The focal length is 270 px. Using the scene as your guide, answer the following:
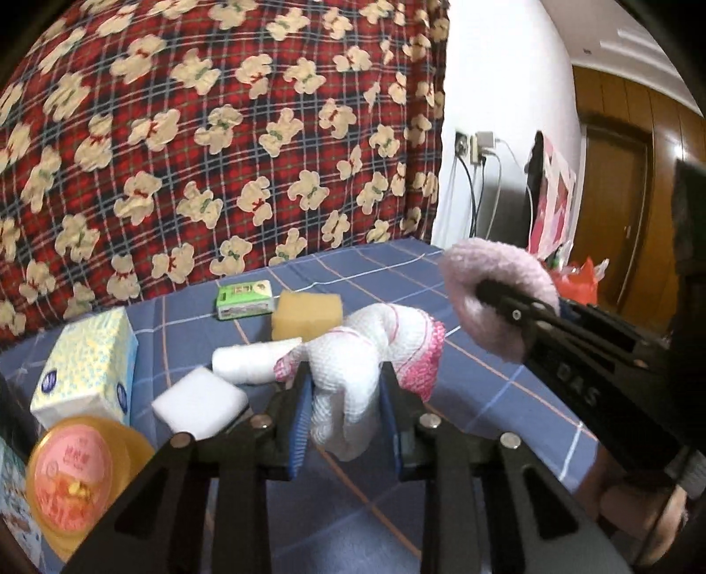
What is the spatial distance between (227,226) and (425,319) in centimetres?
35.8

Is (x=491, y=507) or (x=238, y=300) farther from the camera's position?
(x=238, y=300)

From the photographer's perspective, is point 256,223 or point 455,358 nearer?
point 455,358

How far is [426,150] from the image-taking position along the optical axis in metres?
0.507

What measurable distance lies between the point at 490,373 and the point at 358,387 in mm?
198

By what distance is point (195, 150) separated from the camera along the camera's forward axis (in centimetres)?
29.1

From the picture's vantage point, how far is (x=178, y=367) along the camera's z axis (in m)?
0.223

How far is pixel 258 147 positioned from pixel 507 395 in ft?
1.499

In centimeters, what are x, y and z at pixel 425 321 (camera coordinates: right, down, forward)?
(4.2, 1.0, 13.6)

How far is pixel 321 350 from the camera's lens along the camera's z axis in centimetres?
10.8

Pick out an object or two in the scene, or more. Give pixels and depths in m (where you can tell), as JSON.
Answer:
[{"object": "yellow sponge", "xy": [307, 311], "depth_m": 0.248}, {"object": "tissue box", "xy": [86, 358]}, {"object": "orange-lidded tub", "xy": [75, 477]}, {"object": "blue checked tablecloth", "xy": [499, 398], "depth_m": 0.206}, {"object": "white foam block", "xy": [201, 404], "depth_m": 0.158}, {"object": "green packet", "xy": [244, 300], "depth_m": 0.298}]

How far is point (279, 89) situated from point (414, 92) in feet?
1.020

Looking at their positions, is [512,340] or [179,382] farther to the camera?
[179,382]

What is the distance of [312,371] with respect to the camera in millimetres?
107

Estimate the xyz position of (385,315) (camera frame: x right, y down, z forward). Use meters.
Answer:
(0.020, 0.006, 0.132)

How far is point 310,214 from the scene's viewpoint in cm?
46.2

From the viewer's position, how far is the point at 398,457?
0.221 ft

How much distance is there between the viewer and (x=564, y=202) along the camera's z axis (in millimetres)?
889
